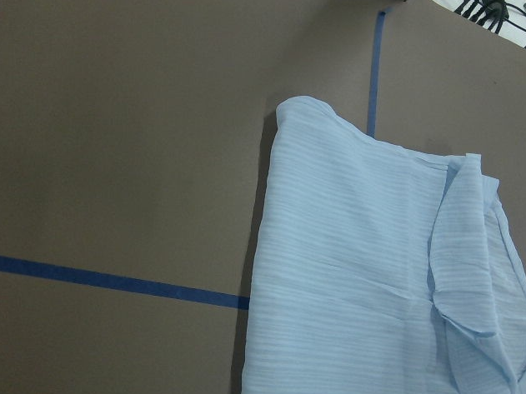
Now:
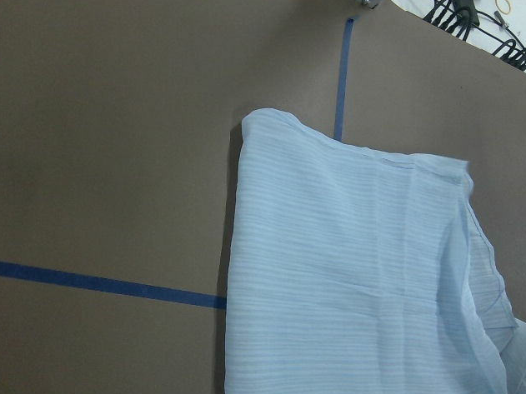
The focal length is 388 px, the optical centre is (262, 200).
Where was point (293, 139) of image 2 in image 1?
[328, 129]
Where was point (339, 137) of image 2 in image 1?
[372, 134]
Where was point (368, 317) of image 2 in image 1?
[394, 319]
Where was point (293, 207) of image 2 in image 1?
[325, 199]
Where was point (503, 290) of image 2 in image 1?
out of view
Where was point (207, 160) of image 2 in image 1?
[240, 143]
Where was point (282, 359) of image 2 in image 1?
[305, 354]
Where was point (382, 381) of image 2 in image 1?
[405, 386]
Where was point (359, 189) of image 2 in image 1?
[392, 186]
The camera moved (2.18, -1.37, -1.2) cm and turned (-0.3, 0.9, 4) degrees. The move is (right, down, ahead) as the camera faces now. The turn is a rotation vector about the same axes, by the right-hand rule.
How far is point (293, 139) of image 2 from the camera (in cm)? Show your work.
In image 1: (328, 129)
Lens distortion: small
With the camera's turn undone = (328, 129) rotated by (0.3, -0.9, -4) degrees = (317, 123)
Shift in x = 317 - 293 = 24 px
Pixels from centre = 317 - 262 = 55 px
Depth = (focal length * move right - pixels from centre * move ahead) / shift = (388 * 2.18 - 55 * (-1.2)) / 24 = (845.84 - (-66)) / 24 = 911.84 / 24 = 38.0 cm
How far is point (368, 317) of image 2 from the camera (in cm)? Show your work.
In image 1: (394, 319)
Lens distortion: small
With the camera's turn undone = (394, 319) rotated by (0.3, -0.9, -4) degrees = (395, 307)
Shift in x = 395 - 368 = 27 px
Pixels from centre = 395 - 262 = 133 px
Depth = (focal length * move right - pixels from centre * move ahead) / shift = (388 * 2.18 - 133 * (-1.2)) / 27 = (845.84 - (-159.6)) / 27 = 1005.44 / 27 = 37.2 cm
